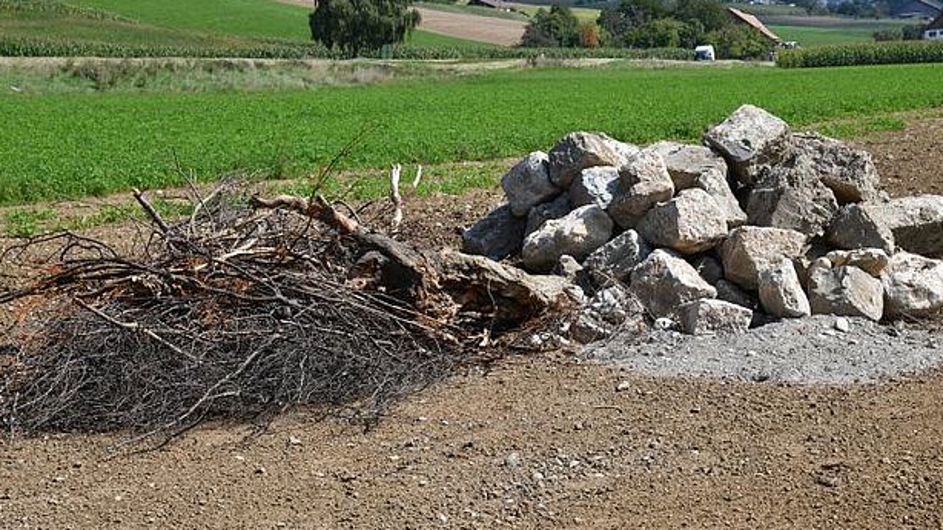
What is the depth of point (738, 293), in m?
10.977
